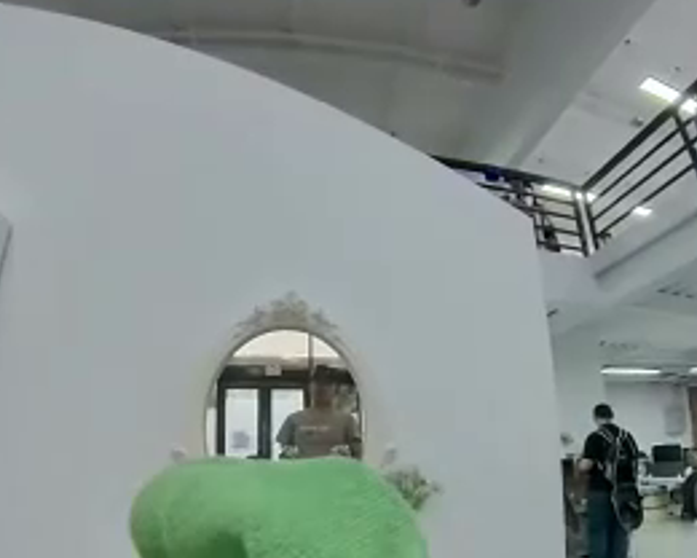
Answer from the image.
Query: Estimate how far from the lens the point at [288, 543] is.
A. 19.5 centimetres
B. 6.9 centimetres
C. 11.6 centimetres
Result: B.
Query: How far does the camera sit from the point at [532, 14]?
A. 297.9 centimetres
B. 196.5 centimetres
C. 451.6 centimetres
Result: C.
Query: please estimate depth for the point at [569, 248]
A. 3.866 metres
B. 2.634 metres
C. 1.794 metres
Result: A.
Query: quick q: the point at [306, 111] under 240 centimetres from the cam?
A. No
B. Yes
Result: B.
